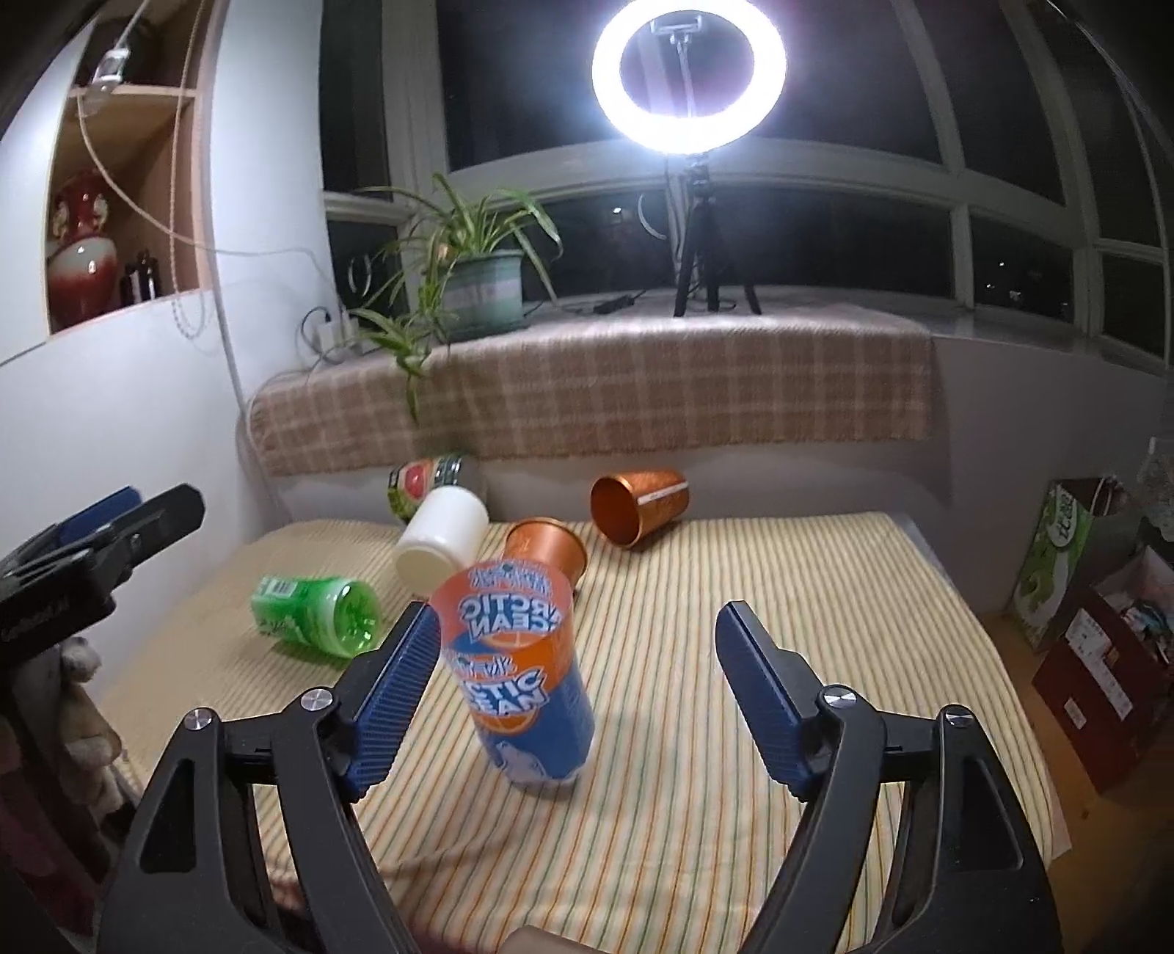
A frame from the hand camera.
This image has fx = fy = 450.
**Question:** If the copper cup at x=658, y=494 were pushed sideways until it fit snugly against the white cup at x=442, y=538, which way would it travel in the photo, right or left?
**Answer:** left

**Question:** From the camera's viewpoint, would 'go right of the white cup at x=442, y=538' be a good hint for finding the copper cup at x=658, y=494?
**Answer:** yes

